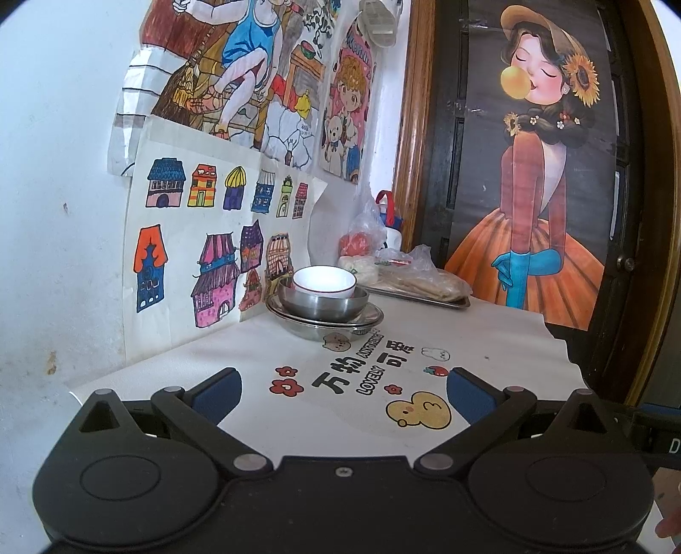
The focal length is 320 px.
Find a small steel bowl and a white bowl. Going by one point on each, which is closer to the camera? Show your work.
Small steel bowl: pixel (320, 308), depth ≈ 39.2 cm
White bowl: pixel (330, 281), depth ≈ 43.9 cm
Depths: 39.2 < 43.9
Answer: small steel bowl
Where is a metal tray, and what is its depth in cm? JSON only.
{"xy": [464, 302], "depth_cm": 66.8}
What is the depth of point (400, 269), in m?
0.680
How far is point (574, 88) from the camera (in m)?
0.747
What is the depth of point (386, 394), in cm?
30.3
